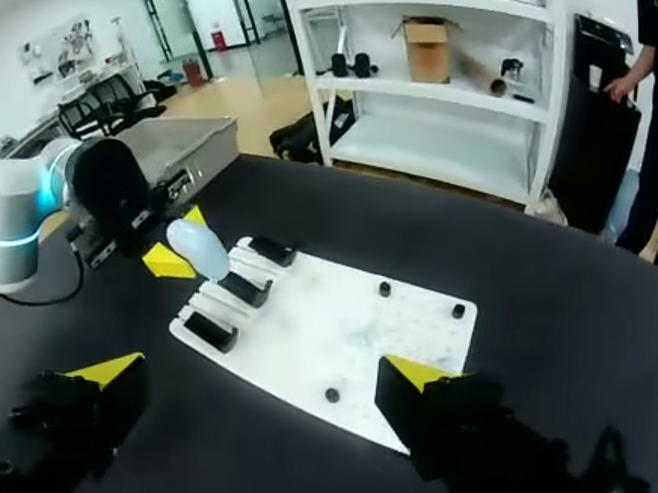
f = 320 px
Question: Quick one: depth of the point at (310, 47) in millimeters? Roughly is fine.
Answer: 1318 millimeters

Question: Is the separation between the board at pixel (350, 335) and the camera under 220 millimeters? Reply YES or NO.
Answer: NO

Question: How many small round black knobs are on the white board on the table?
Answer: Three knobs

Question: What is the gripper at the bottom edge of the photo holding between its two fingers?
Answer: It isn't holding anything.

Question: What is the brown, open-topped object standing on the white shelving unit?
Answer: It is a cardboard box.

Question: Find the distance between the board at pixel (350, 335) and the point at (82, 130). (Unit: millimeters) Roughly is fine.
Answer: 3232 millimeters

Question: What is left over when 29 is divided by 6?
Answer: Five

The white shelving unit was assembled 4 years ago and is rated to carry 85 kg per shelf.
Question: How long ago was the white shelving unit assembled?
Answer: It was assembled 4 years ago.

